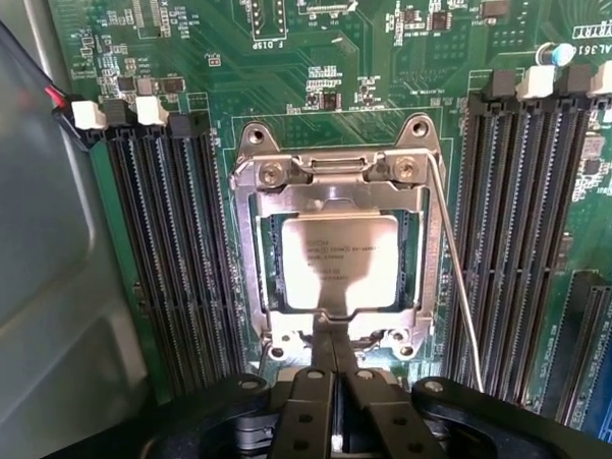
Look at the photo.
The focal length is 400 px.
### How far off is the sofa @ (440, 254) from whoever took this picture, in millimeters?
Not visible.

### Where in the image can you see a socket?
(249, 250)

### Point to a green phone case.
No green phone case visible.

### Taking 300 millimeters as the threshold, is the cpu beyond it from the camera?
No.

